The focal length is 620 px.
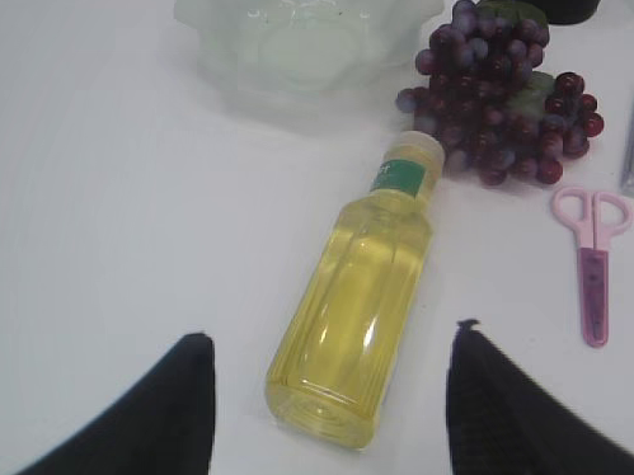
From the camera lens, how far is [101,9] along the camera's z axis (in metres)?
0.588

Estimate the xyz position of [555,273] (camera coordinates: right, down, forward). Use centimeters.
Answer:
(15.6, 2.3, 41.0)

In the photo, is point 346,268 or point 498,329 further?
point 498,329

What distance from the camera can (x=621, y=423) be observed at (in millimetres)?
353

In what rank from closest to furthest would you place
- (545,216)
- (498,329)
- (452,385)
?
1. (452,385)
2. (498,329)
3. (545,216)

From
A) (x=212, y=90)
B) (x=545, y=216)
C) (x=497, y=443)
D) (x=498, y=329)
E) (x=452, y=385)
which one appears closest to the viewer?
(x=497, y=443)

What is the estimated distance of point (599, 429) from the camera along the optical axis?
1.151 ft

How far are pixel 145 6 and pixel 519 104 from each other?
358 mm

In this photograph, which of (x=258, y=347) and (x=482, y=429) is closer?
(x=482, y=429)

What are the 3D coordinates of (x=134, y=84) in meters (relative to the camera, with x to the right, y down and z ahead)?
(-0.154, -0.129, 0.525)

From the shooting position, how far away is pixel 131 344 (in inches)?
15.15

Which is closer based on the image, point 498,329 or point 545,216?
point 498,329

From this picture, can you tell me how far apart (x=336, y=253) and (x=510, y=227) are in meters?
0.142

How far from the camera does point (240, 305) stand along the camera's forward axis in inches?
15.70

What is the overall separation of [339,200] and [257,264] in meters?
0.079

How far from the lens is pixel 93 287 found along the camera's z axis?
1.341ft

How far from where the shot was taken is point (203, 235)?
17.01 inches

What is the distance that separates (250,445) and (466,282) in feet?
0.553

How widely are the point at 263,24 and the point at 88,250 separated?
270 mm

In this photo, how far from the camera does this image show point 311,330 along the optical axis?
0.330m

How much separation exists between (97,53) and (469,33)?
32.0cm

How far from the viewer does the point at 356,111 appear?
50.4 cm

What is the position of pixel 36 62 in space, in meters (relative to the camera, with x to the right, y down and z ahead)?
(-0.244, -0.152, 0.544)
